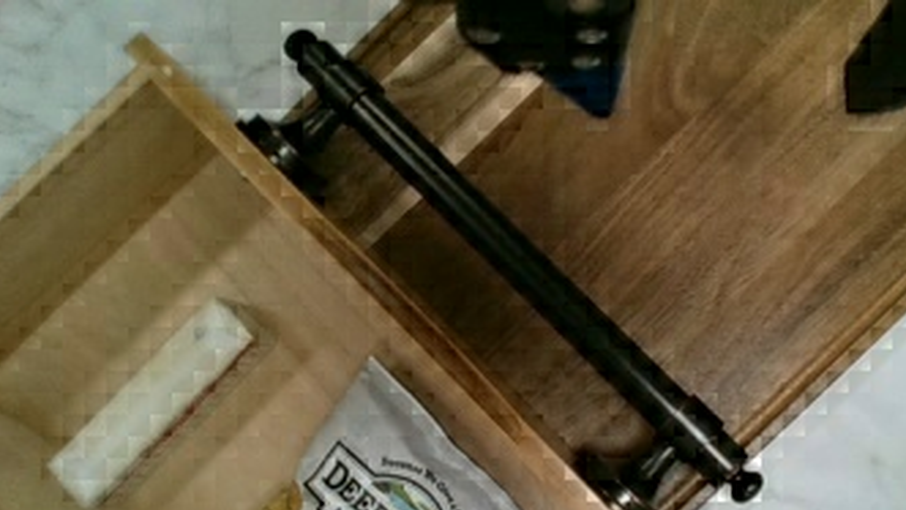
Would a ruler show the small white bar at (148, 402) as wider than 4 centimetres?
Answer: No.
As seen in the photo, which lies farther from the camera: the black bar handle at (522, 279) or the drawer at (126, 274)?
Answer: The drawer.
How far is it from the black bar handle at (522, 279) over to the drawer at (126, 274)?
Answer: 22.1 centimetres.
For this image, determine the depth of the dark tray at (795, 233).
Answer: 44.4 centimetres.
